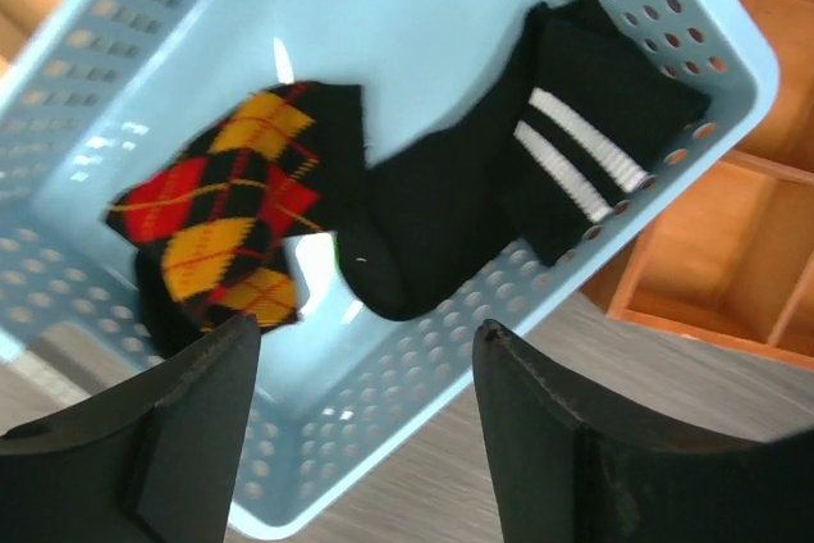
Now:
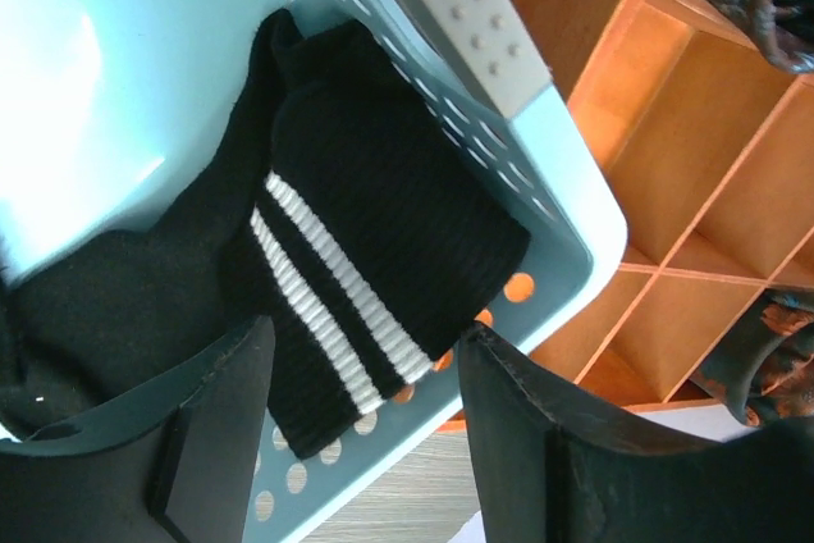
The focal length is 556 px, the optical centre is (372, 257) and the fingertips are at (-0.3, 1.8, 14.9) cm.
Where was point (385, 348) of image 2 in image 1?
[609, 169]
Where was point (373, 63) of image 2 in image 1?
[599, 19]
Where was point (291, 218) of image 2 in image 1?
[547, 115]
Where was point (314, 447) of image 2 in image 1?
[557, 249]
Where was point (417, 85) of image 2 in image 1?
[624, 23]
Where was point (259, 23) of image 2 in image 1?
[528, 7]
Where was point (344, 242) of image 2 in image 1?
[585, 111]
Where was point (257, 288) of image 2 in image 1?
[517, 170]
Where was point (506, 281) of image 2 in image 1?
[695, 128]
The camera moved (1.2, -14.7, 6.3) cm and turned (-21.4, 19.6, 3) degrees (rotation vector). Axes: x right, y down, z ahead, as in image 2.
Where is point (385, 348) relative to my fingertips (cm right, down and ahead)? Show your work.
In image 1: (609, 169)
Lens distortion: small
With the camera's turn undone = (609, 169) rotated by (21.4, -19.6, -3) degrees = (411, -61)
Parallax in y = -61 - 348 = -409 px
Pixels from centre = -61 - 257 = -318 px
Depth = (focal length · move down - pixels from centre · move ahead) / parallax = (556 · (-14.7) - (-318) · 6.3) / (-409) = (-8173.2 - (-2003.4)) / (-409) = -6169.8 / (-409) = 15.1 cm
Right of the camera = (x - centre x) · depth / focal length = (385 - 372) · 15.1 / 556 = 0.4 cm
Down from the camera = (y - centre y) · depth / focal length = (348 - 257) · 15.1 / 556 = 2.5 cm
Offset = (right, down, depth) - fingertips = (0.4, 2.5, 15.1) - (-0.3, 1.8, 14.9) = (0.7, 0.7, 0.2) cm
Between the fingers? yes
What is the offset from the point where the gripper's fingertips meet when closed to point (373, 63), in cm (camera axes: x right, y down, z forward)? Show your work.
In image 1: (599, 19)
Lens distortion: small
With the camera's turn undone = (599, 19) rotated by (21.4, -19.6, -3) degrees = (407, -263)
Parallax in y = -263 - 63 = -326 px
Pixels from centre = -263 - 257 = -520 px
Depth = (focal length · move down - pixels from centre · move ahead) / parallax = (556 · (-14.7) - (-520) · 6.3) / (-326) = (-8173.2 - (-3276)) / (-326) = -4897.2 / (-326) = 15.0 cm
Right of the camera = (x - centre x) · depth / focal length = (373 - 372) · 15.0 / 556 = 0.0 cm
Down from the camera = (y - centre y) · depth / focal length = (63 - 257) · 15.0 / 556 = -5.2 cm
Offset = (right, down, depth) - fingertips = (0.0, -5.2, 15.0) - (-0.3, 1.8, 14.9) = (0.3, -7.0, 0.1) cm
Between the fingers? no
